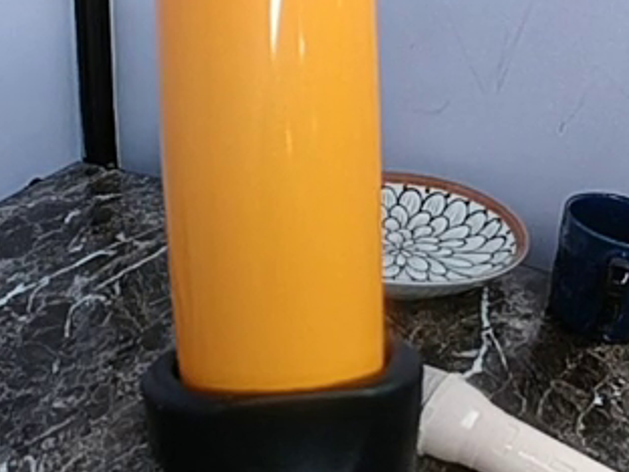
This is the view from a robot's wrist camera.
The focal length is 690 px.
Compute the depth difference, the surface at <59, 228> minus the surface at <396, 321>. In cm, please. Format: JSON
=> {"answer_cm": 11.0}
If I drew a straight line from the surface at <303, 273> to the surface at <396, 321>, how long would it be? In cm, please. Format: JSON
=> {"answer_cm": 41.0}
Quick one: depth of the surface at <303, 273>? In cm, please. Format: JSON
=> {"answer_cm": 9.0}
how far between the surface at <593, 49> and the surface at <59, 228>
In cm, please. Format: JSON
=> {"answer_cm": 49.9}
Determine the distance from the surface at <579, 156> to the surface at <375, 325>. In cm, please. Format: JSON
=> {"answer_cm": 55.4}
camera to the surface at <579, 156> distance pls
In cm, please. Format: JSON
=> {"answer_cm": 59.4}
closest to cam between the surface at <593, 49> and the surface at <375, 325>? Format: JSON
=> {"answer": "surface at <375, 325>"}
What depth does the camera see the surface at <400, 59> at? In cm, please. Format: JSON
=> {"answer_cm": 63.5}
